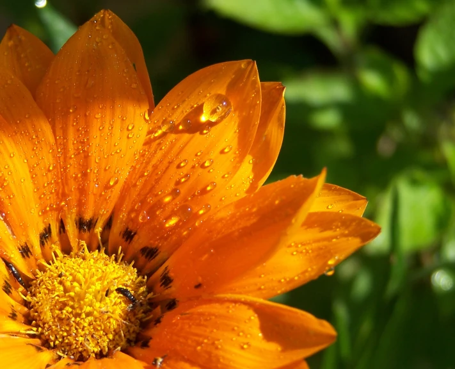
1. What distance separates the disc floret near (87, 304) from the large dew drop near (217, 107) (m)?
~0.03m
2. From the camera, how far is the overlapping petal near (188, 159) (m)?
~0.12m
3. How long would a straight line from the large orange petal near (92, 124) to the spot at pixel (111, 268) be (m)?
~0.02m
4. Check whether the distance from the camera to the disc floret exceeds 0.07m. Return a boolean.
true
